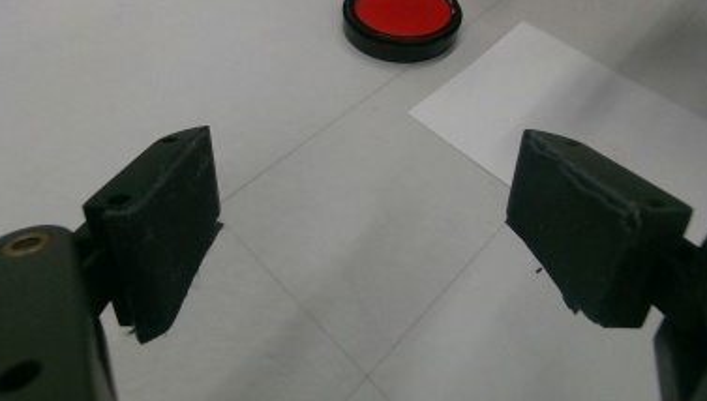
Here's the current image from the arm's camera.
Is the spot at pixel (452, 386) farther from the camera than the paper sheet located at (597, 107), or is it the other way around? paper sheet located at (597, 107)
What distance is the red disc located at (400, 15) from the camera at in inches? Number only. 9.1
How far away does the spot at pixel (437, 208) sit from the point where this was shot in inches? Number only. 7.0
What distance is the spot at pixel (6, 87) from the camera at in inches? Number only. 8.1
